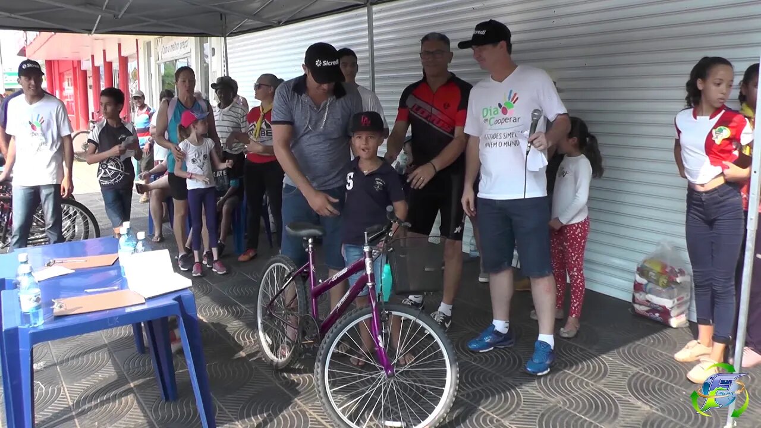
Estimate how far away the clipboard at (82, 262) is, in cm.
285.2
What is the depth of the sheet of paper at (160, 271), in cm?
254.1
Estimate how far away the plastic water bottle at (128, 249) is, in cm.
285.0
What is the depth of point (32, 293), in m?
2.131
